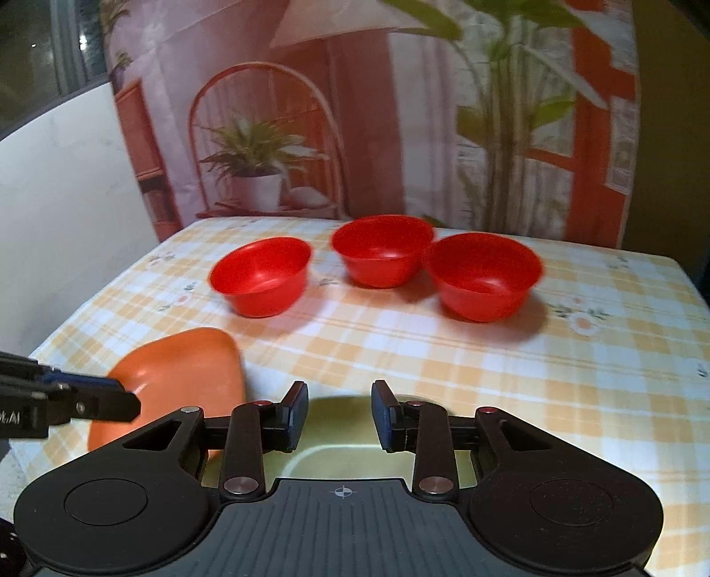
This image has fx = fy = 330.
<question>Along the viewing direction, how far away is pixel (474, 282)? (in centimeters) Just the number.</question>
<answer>34.4</answer>
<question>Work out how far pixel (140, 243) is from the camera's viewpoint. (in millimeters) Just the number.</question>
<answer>1005</answer>
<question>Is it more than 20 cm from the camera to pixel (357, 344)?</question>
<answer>Yes.</answer>
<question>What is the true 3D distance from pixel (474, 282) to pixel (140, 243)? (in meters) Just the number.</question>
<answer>1.106</answer>
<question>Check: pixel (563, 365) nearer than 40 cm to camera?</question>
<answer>Yes.</answer>
